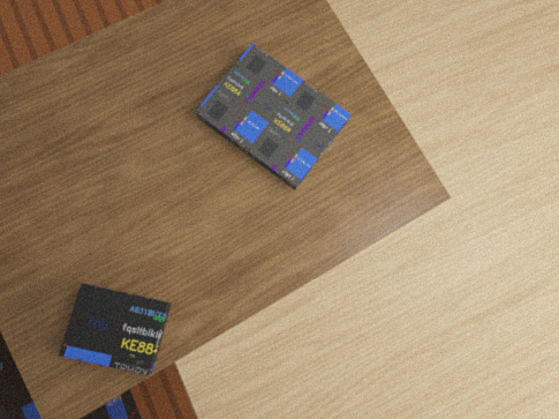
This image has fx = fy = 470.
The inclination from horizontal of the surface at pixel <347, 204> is 0°.
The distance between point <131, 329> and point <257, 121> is 26.8 cm.
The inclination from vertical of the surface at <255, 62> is 90°.
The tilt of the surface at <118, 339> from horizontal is 0°.
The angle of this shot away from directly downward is 10°.
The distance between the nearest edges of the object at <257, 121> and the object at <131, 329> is 18.7 cm.
